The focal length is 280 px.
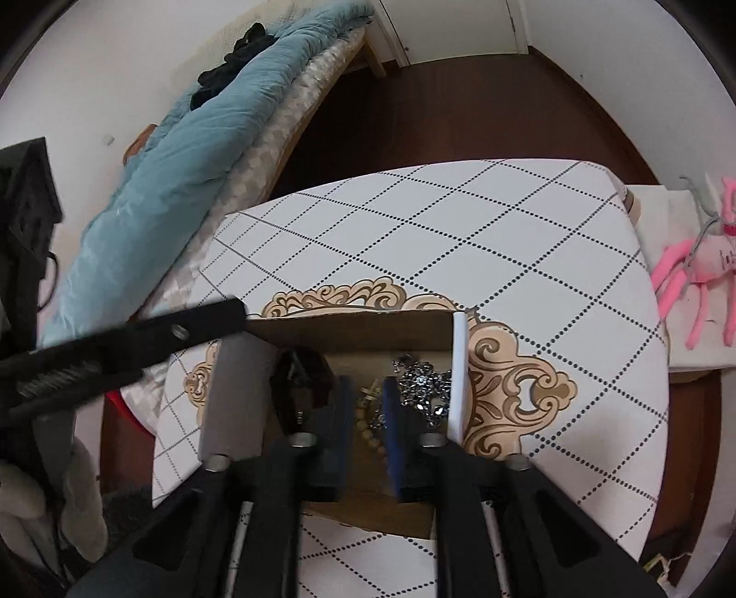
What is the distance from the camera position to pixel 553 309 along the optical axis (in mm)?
183

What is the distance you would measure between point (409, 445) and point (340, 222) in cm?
26.6

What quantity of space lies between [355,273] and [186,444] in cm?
29.0

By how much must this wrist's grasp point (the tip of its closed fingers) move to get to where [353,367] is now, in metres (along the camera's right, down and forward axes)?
(-0.011, 0.008, 0.098)

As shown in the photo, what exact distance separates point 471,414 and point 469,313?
0.253 feet

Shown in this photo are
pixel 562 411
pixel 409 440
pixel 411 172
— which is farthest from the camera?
pixel 411 172

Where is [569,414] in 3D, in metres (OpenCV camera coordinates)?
(0.141, 0.071, 0.151)

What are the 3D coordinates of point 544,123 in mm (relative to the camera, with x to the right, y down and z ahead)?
(728, -771, 793)

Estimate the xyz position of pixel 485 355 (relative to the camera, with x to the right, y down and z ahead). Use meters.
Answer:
(0.087, 0.031, 0.193)

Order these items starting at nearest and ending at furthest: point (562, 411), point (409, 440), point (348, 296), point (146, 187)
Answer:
1. point (409, 440)
2. point (562, 411)
3. point (348, 296)
4. point (146, 187)

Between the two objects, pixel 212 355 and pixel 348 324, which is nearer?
pixel 348 324

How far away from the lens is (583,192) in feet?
0.661

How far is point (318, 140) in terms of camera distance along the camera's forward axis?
126.8 centimetres

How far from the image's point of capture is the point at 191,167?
0.363 metres

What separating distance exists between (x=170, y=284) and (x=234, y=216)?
0.156 meters

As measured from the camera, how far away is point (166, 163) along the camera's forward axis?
350mm

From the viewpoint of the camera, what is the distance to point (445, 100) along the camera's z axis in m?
1.058

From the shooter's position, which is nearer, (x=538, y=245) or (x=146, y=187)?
(x=538, y=245)

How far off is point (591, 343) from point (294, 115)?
0.781 metres

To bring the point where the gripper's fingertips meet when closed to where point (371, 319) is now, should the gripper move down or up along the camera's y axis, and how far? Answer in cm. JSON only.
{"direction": "up", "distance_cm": 3.2}

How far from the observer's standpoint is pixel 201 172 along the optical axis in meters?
0.378

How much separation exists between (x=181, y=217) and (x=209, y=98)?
107.7cm

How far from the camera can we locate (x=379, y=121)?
3.781 ft

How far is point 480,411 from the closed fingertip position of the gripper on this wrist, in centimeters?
9.9

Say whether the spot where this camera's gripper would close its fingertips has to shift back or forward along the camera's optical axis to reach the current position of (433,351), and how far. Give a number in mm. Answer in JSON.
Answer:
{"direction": "forward", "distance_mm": 75}

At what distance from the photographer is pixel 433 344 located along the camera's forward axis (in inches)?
7.52
